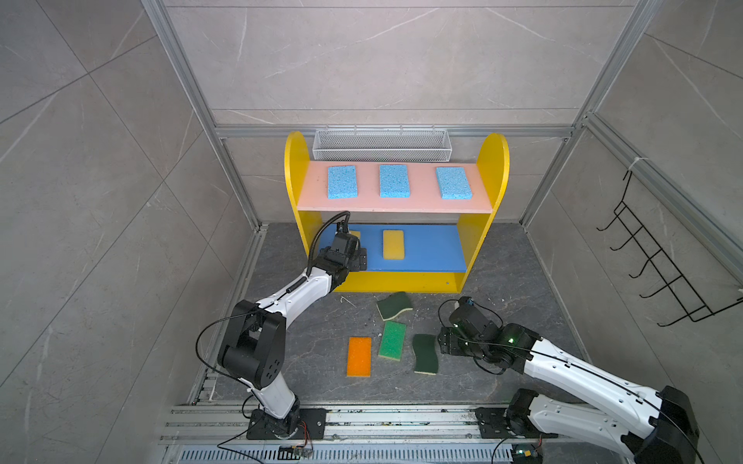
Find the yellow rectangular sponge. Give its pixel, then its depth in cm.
(393, 242), 94.9 cm
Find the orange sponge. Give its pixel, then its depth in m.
(359, 350), 0.862 m
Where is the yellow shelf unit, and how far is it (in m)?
(421, 229), 0.990 m
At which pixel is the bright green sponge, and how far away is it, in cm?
(391, 345), 87.1 cm
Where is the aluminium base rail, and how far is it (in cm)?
(418, 435), 74.2 cm
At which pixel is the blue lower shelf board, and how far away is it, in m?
(427, 248), 0.947 m
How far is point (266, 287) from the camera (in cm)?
102.9
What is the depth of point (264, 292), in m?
1.018
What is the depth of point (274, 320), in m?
0.467
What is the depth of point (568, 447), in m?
0.721
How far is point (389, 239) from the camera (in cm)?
96.0
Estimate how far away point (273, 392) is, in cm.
56.0
